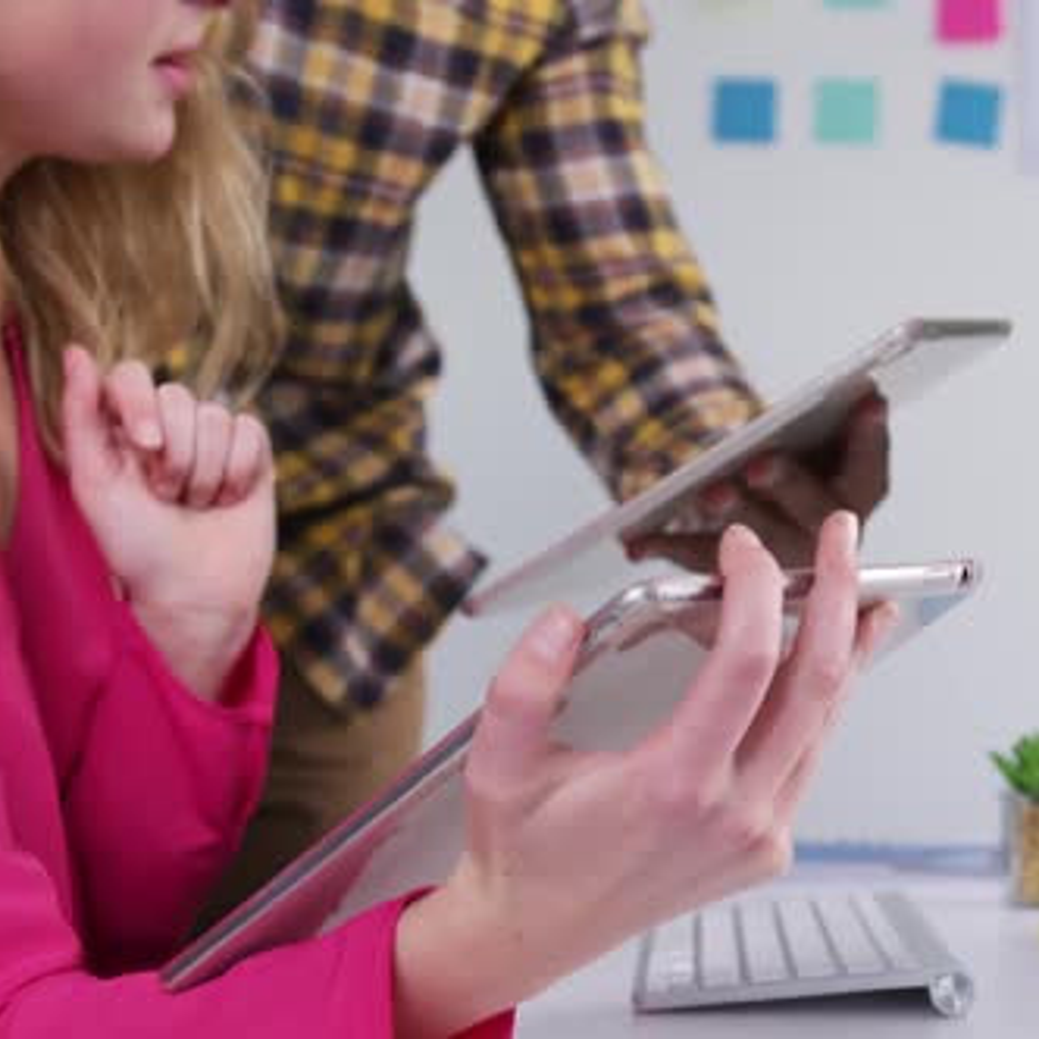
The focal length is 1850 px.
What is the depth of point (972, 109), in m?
2.035
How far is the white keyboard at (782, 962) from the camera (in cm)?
71.1
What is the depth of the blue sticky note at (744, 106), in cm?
201.6
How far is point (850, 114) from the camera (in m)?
2.025
